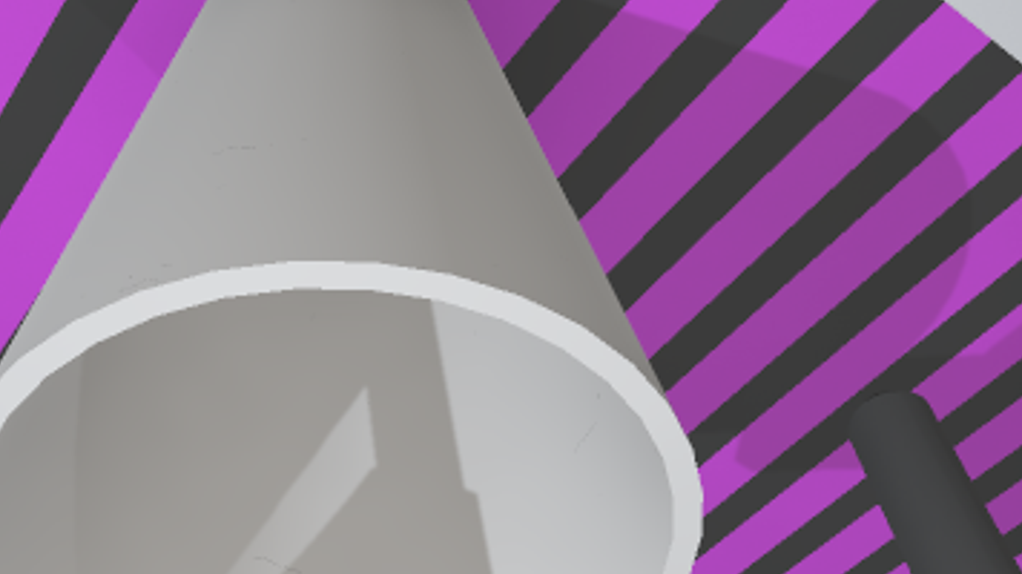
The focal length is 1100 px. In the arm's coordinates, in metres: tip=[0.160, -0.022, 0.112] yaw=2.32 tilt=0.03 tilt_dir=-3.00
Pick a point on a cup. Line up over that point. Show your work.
Cup: at (325, 434)
Going straight down, the gripper lands at: (382, 31)
Offset right in the picture ~ -0.011 m
Offset up in the picture ~ -0.040 m
Picture right, in the arm's axes = (cos(yaw), sin(yaw)) = (cos(2.32), sin(2.32)) = (-0.681, 0.732)
Picture up, in the arm's axes = (-sin(yaw), cos(yaw)) = (-0.732, -0.681)
Move = offset right * picture right + offset up * picture up = -0.011 * (-0.681, 0.732) + (-0.040) * (-0.732, -0.681) = (0.037, 0.019) m
New position = tip + move = (0.160, -0.022) + (0.037, 0.019) = (0.197, -0.003) m
Length of the move = sqrt(0.037**2 + 0.019**2) = 0.042 m
Lined up before moving (within 0.02 m)? 0.042 >= 0.02, so no
